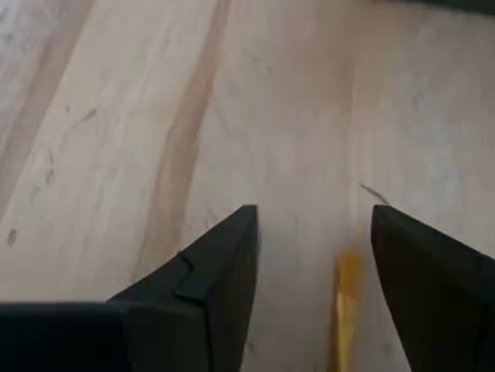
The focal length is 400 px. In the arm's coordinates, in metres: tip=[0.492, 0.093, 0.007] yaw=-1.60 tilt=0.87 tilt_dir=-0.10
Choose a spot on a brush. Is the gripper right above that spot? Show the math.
Brush: at (347, 297)
Going straight down, the gripper lands at: (312, 221)
Error right in the image: about 0.009 m
Error up in the image: about -0.021 m
Image right, in the arm's axes = (cos(yaw), sin(yaw)) = (cos(-1.60), sin(-1.60)) = (-0.029, -1.000)
Image up, in the arm's axes = (-sin(yaw), cos(yaw)) = (1.000, -0.029)
Move = error right * image right + error up * image up = 0.009 * (-0.029, -1.000) + (-0.021) * (1.000, -0.029) = (-0.021, -0.008) m
Goal = tip + move = (0.492, 0.093) + (-0.021, -0.008) = (0.471, 0.085) m
Length of the move = sqrt((-0.021)^2 + (-0.008)^2) = 0.022 m
Lined up (within 0.02 m)? 0.022 >= 0.02, so no
